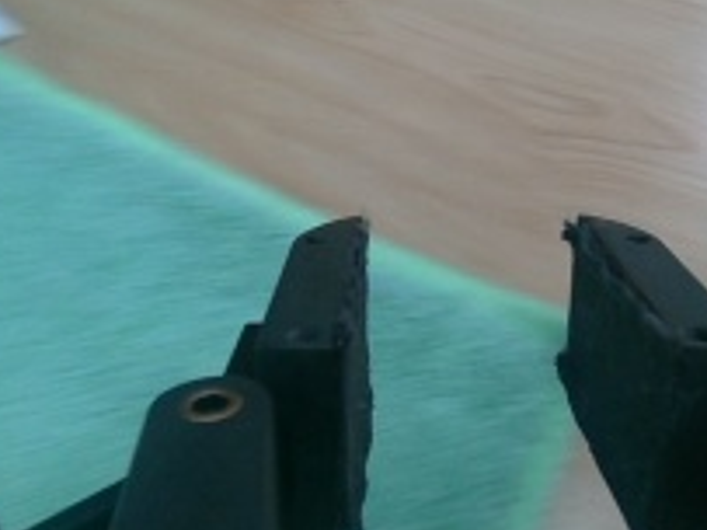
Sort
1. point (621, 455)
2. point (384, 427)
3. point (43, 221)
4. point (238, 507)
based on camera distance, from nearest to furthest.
1. point (238, 507)
2. point (621, 455)
3. point (384, 427)
4. point (43, 221)

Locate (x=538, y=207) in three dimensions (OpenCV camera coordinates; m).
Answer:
(0.045, -0.014, 0.182)

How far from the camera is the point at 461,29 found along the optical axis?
22.3cm

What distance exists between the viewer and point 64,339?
164 millimetres

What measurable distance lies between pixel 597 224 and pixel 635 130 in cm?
11.3

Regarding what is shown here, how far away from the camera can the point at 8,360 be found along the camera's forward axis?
0.161 metres

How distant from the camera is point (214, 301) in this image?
0.169 metres

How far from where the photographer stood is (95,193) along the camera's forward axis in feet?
0.617

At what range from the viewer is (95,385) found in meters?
0.157

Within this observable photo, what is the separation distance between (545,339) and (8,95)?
0.157 m

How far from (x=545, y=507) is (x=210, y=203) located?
0.337ft

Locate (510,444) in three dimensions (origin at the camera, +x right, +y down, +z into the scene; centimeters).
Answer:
(3.1, 3.5, 14.7)

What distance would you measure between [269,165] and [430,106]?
0.047m

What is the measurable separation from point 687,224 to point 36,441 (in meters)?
0.151

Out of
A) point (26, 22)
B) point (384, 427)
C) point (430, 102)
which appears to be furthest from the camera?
point (26, 22)

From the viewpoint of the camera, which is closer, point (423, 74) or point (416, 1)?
point (423, 74)

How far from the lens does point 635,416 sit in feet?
0.260

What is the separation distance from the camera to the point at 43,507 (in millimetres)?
143

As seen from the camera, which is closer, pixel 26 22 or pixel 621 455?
pixel 621 455

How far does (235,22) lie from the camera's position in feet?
0.746

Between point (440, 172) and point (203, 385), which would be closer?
point (203, 385)

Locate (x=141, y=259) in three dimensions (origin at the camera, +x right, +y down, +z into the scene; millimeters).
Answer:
(-48, -1, 176)
